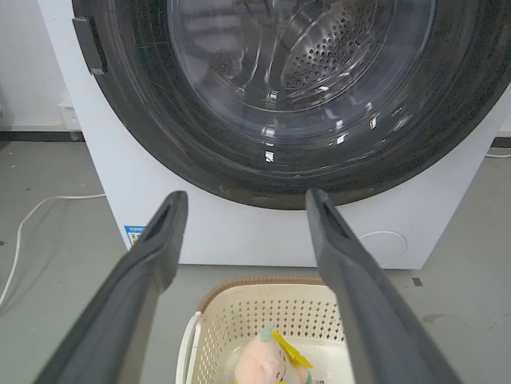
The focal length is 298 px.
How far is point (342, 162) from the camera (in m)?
0.404
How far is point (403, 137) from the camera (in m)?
0.375
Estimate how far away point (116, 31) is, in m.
0.331
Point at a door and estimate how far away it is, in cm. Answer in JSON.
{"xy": [160, 122], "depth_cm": 39.0}
